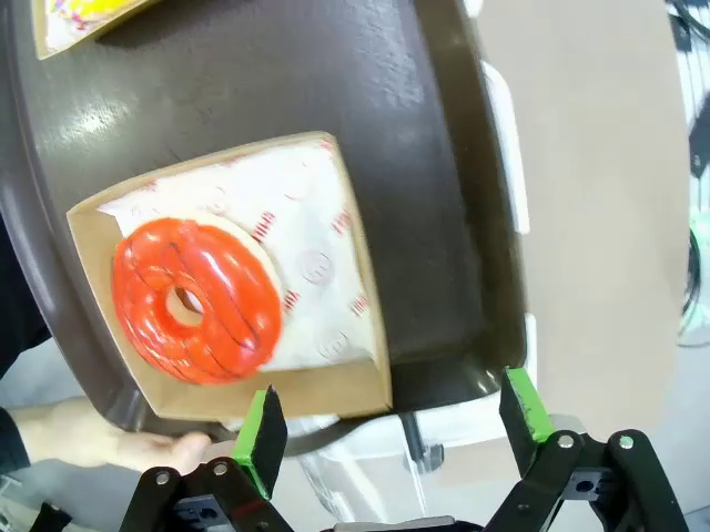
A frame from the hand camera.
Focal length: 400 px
Pixel column 647, row 483 vs pixel column 499, row 95: is the first one nearer the camera?
Answer:
Yes.
Along the viewing direction, how far away is pixel column 549, row 431 in inches?
Answer:
About 3.8 in.
Give an estimate of the distance between pixel column 499, row 95 and pixel column 549, row 431. Use inches.
Answer:
About 12.8 in.
Estimate the distance from the camera to pixel column 56, row 512. Use inches.
Answer:
About 102.8 in.
Estimate how far from the lens pixel column 348, row 476 is. Use inches.
Answer:
About 22.4 in.
What is the distance between the camera and pixel column 490, row 456 in inches?
Answer:
About 21.0 in.
Pixel column 496, row 96 — depth in inches?
Answer:
About 13.1 in.
